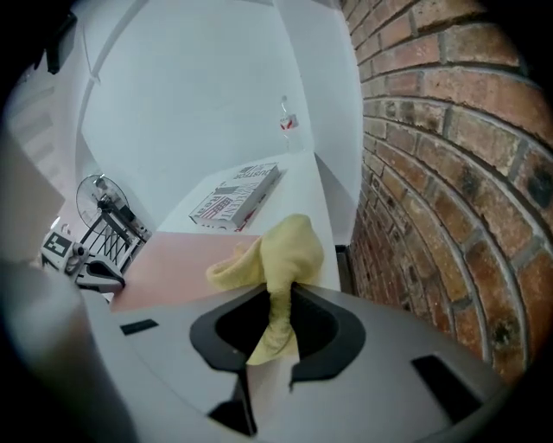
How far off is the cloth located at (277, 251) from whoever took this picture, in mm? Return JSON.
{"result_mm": 110}
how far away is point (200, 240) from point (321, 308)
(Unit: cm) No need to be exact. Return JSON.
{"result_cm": 19}
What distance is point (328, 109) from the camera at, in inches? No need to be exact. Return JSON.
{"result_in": 15}
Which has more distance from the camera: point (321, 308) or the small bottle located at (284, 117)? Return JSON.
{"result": "small bottle located at (284, 117)"}
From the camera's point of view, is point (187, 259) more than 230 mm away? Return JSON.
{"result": false}
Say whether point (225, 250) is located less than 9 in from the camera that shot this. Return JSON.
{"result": true}
